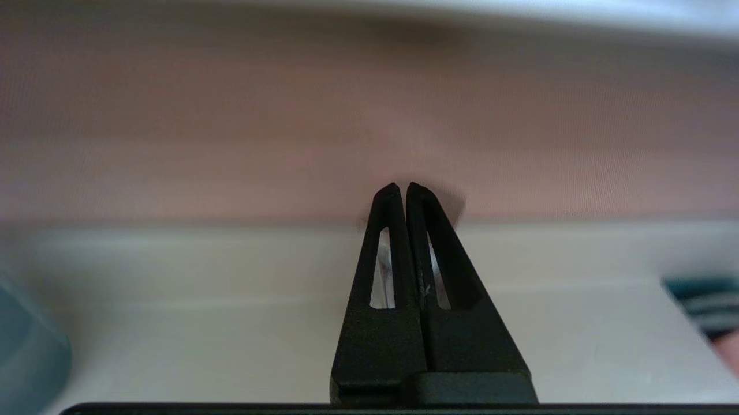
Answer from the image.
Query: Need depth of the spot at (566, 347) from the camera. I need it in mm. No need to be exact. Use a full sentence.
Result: The spot at (566, 347) appears at a camera distance of 335 millimeters.
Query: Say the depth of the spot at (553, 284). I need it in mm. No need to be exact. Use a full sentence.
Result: Seen from the camera, the spot at (553, 284) lies at a depth of 380 millimeters.
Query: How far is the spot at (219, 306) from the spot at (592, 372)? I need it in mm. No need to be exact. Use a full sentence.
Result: The distance separating the spot at (219, 306) and the spot at (592, 372) is roughly 330 millimeters.
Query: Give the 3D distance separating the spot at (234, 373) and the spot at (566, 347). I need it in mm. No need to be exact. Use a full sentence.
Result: The segment joining the spot at (234, 373) and the spot at (566, 347) has a length of 288 millimeters.
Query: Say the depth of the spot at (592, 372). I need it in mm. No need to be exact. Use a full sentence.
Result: Looking through the camera, the spot at (592, 372) is about 319 millimeters away.
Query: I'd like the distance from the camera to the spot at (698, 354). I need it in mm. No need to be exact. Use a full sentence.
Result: The camera depth at the spot at (698, 354) is 335 millimeters.
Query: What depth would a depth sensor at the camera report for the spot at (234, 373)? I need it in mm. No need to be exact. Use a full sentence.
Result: From the lens, the spot at (234, 373) is about 299 millimeters away.
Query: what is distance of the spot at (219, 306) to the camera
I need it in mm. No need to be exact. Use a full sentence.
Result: The depth of the spot at (219, 306) is 335 millimeters.
